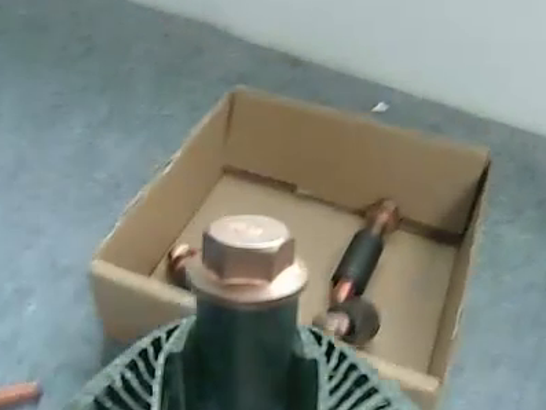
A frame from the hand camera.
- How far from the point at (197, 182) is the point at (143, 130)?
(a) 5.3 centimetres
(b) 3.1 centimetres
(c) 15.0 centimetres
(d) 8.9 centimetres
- (d)
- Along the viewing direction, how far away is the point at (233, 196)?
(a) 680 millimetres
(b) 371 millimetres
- (b)
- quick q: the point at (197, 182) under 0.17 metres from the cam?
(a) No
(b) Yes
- (a)
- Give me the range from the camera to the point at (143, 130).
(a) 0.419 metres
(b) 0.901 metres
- (a)
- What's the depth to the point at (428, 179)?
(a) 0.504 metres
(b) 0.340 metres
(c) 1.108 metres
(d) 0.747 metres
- (b)
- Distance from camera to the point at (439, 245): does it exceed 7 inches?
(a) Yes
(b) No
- (a)
